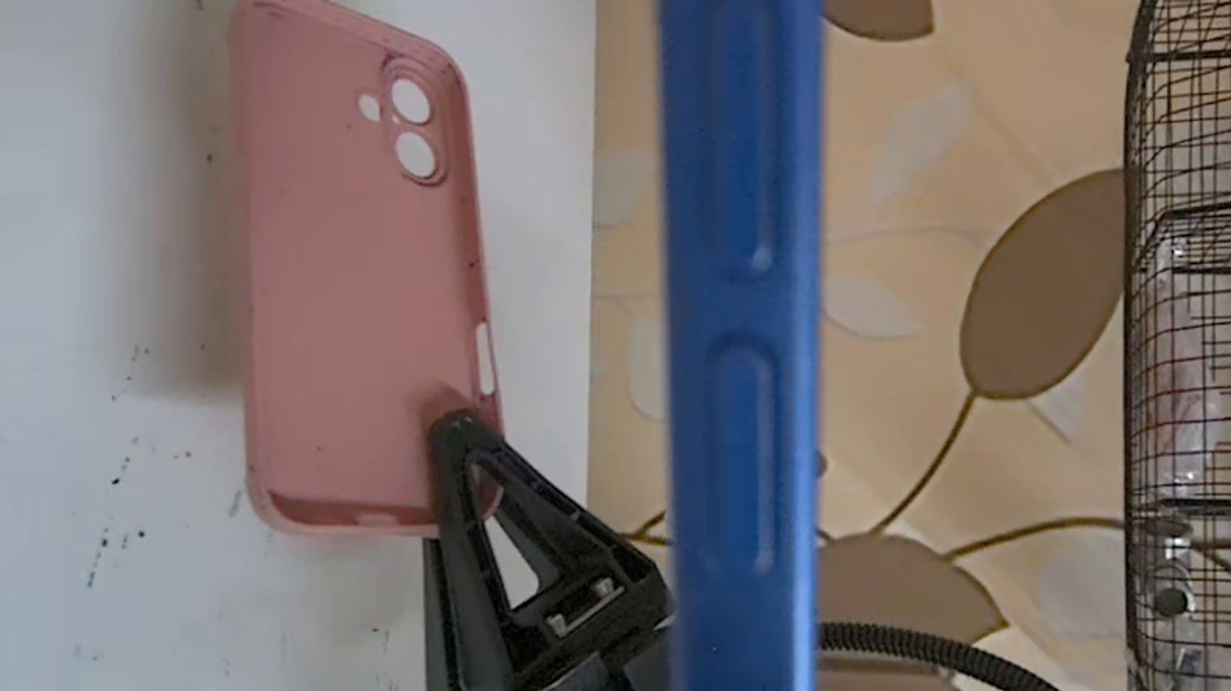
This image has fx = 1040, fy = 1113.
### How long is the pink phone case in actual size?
Approximately 169 mm.

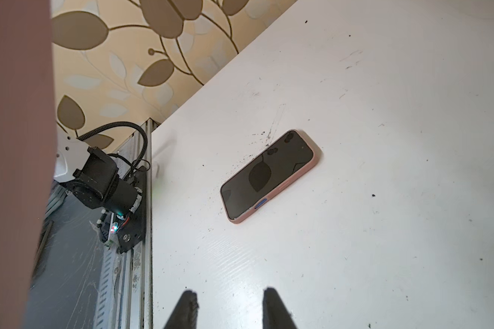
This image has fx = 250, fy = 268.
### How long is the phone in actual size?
Approximately 151 mm.

